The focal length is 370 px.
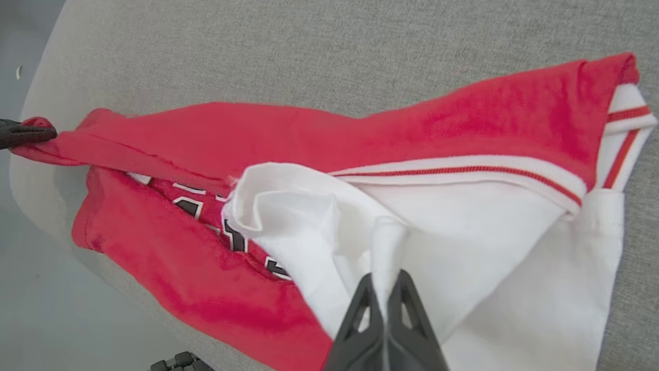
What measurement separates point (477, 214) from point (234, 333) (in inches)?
6.42

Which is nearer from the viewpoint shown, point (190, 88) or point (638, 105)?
point (638, 105)

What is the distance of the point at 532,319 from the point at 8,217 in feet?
5.910

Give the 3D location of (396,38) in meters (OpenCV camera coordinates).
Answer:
(0.039, -0.085, 0.220)

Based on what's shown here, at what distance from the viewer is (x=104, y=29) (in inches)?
17.45

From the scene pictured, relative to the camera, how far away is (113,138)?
11.99 inches

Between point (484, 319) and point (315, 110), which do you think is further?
point (315, 110)

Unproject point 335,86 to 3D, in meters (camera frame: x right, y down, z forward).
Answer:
(0.004, -0.059, 0.232)

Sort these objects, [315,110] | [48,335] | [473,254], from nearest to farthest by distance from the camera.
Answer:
1. [473,254]
2. [315,110]
3. [48,335]

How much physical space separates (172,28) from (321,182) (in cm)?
28.5

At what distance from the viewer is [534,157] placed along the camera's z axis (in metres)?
0.128

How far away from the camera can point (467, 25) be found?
199 millimetres

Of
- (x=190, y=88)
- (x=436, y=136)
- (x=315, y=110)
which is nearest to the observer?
(x=436, y=136)

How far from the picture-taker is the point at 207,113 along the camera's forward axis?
0.255 metres

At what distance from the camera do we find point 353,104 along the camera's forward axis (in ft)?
0.724

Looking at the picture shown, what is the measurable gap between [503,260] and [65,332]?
53.43 inches

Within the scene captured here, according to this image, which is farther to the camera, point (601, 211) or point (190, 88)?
point (190, 88)

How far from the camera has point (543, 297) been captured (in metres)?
0.134

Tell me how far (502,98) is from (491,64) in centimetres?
4.1

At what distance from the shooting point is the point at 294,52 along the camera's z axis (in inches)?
10.24

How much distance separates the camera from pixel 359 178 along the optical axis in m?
0.165

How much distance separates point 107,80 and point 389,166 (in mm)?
355

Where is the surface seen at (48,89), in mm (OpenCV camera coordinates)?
(-336, -114, 494)
